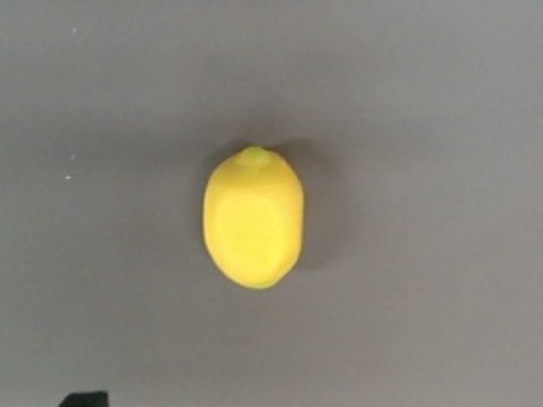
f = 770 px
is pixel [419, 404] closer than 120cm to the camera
Yes
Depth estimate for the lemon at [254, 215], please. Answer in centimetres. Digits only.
45.9
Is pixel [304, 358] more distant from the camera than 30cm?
Yes
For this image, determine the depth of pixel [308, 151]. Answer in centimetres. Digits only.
49.8
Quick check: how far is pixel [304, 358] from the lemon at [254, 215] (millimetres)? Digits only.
146
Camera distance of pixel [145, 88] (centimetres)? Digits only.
49.7
